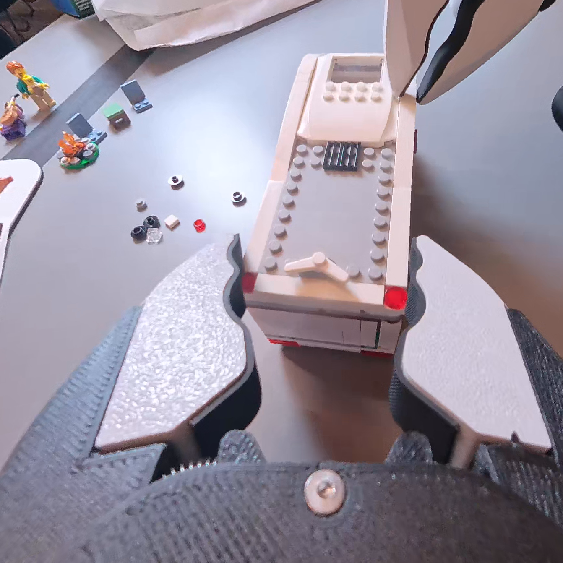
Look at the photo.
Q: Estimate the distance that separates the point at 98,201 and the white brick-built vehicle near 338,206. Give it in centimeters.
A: 22.0 centimetres
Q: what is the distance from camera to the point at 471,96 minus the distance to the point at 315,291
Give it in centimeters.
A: 13.8 centimetres
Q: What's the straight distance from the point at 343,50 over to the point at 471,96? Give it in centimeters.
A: 14.3 centimetres
